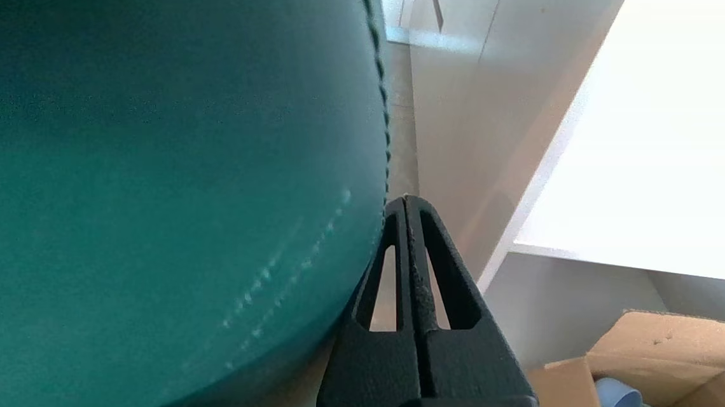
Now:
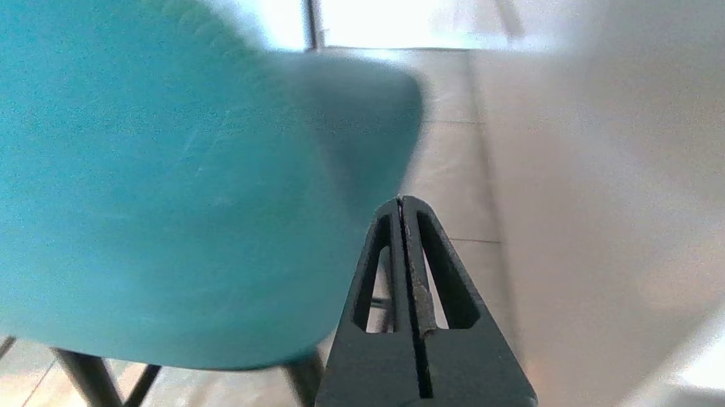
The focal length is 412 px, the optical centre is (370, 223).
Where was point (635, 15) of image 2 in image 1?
[514, 5]
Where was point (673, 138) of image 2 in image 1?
[523, 84]
